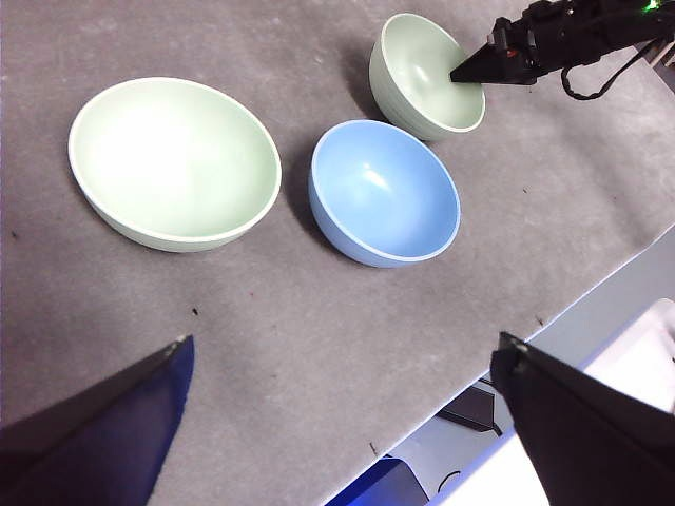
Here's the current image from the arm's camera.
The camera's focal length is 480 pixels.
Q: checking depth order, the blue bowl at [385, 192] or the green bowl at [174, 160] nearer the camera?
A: The nearer one is the green bowl.
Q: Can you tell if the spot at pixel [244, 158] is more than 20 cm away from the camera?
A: Yes
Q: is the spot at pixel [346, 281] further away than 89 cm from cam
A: No
